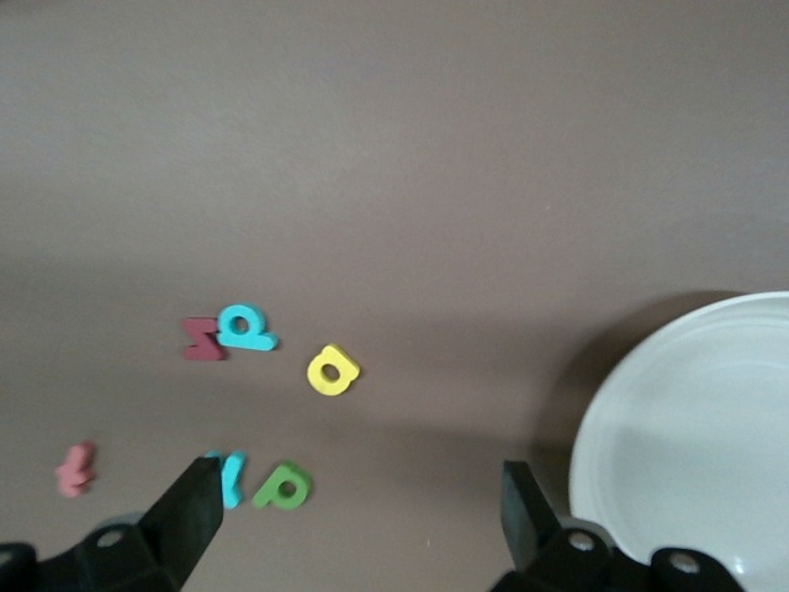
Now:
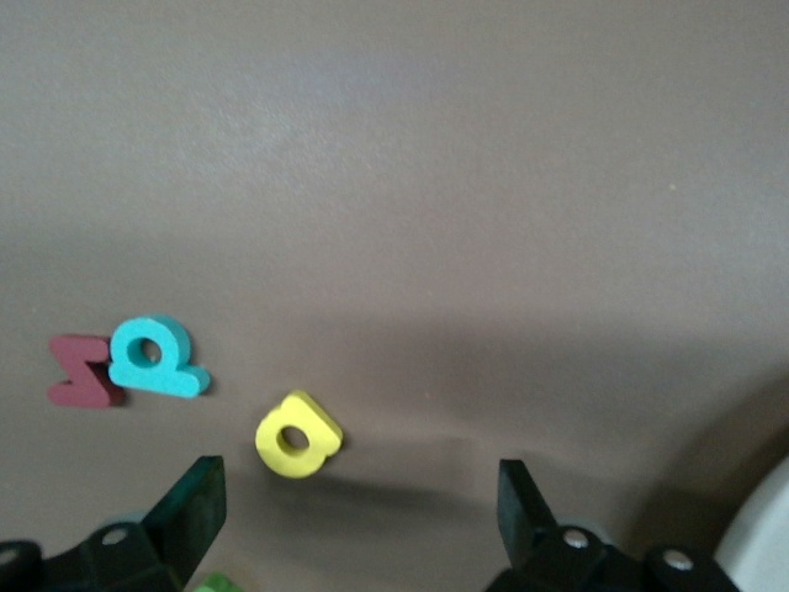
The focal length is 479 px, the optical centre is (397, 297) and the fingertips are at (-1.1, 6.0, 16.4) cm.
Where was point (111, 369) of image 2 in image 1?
[219, 336]
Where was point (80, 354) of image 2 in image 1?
[199, 328]
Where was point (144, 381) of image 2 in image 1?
[239, 342]
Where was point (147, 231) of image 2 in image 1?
[236, 252]
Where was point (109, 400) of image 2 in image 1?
[218, 355]
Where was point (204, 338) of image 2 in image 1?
[273, 315]
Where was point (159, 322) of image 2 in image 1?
[247, 306]
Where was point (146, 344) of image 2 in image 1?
[239, 320]
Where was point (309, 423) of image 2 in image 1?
[339, 362]
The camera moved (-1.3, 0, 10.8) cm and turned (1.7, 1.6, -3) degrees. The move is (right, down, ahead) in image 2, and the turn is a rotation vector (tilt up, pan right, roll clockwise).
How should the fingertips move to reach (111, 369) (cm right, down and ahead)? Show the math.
In image 1: (219, 336)
Lens distortion: small
Corrected for the turn = (219, 336) rotated by (-1.7, -1.6, 3) degrees = (201, 341)
Disparity in x = 201 - 111 = 90 px
Pixels from centre = 201 - 397 = -196 px
Depth = (focal length * move right - pixels from centre * move ahead) / disparity = (479 * (-1.3) - (-196) * 10.8) / 90 = (-622.7 - (-2116.8)) / 90 = 1494.1 / 90 = 16.6 cm
Right of the camera = (x - centre x) * depth / focal length = (111 - 397) * 16.6 / 479 = -9.9 cm
Down from the camera = (y - centre y) * depth / focal length = (369 - 297) * 16.6 / 479 = 2.5 cm
Offset = (right, down, depth) - fingertips = (-9.9, 2.5, 16.6) - (-1.1, 6.0, 16.4) = (-8.8, -3.5, 0.2) cm
Between the fingers? no
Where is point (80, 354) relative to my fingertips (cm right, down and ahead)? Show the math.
In image 1: (199, 328)
Lens distortion: small
Corrected for the turn = (199, 328) rotated by (-1.7, -1.6, 3) degrees = (181, 332)
Disparity in x = 181 - 80 = 101 px
Pixels from centre = 181 - 397 = -216 px
Depth = (focal length * move right - pixels from centre * move ahead) / disparity = (479 * (-1.3) - (-216) * 10.8) / 101 = (-622.7 - (-2332.8)) / 101 = 1710.1 / 101 = 16.9 cm
Right of the camera = (x - centre x) * depth / focal length = (80 - 397) * 16.9 / 479 = -11.2 cm
Down from the camera = (y - centre y) * depth / focal length = (354 - 297) * 16.9 / 479 = 2.0 cm
Offset = (right, down, depth) - fingertips = (-11.2, 2.0, 16.9) - (-1.1, 6.0, 16.4) = (-10.1, -4.0, 0.5) cm
Between the fingers? no
